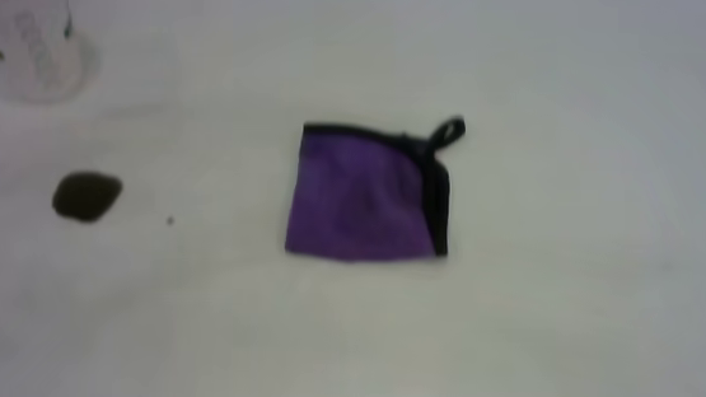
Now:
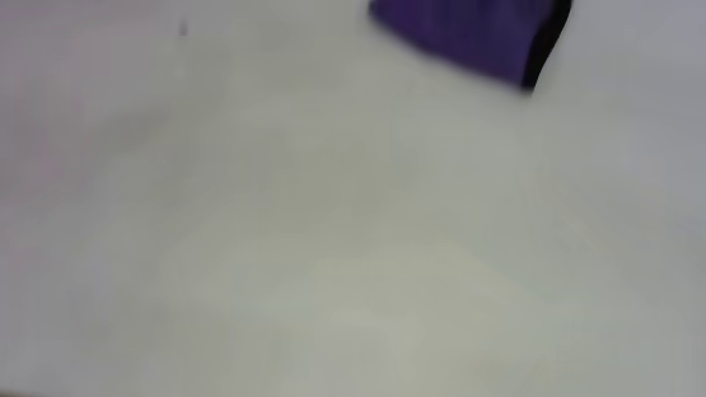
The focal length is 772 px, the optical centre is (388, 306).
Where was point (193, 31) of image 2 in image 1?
[183, 208]
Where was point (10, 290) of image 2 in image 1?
out of view
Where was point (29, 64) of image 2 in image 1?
[34, 237]
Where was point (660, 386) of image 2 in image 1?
out of view
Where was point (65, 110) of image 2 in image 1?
[65, 276]
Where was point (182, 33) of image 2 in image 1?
[173, 210]
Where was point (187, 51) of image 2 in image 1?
[177, 225]
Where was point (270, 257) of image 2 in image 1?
out of view
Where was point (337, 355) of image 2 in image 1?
out of view
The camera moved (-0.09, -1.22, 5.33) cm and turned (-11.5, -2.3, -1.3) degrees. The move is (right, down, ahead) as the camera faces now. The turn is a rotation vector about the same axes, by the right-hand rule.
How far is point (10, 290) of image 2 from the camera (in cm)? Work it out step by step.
Match in image 1: out of view, so can't triangulate
Depth ≈ 46.7 cm
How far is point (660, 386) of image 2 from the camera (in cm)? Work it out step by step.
Match in image 1: out of view, so can't triangulate
Depth ≈ 45.1 cm
